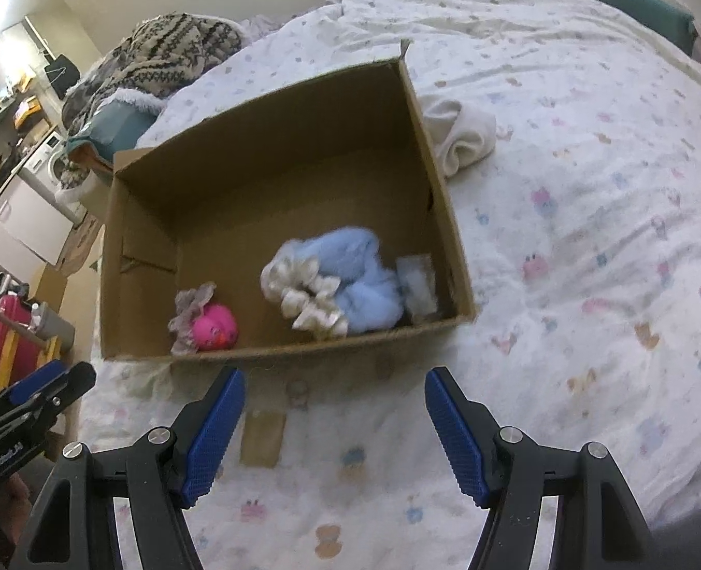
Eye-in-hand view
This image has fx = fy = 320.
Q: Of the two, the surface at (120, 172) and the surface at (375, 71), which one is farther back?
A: the surface at (120, 172)
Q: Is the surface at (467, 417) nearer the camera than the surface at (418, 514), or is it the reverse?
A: the surface at (467, 417)
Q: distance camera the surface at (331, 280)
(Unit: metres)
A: 0.206 m
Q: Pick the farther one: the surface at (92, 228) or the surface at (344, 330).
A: the surface at (92, 228)
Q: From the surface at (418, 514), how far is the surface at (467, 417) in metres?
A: 0.127 m
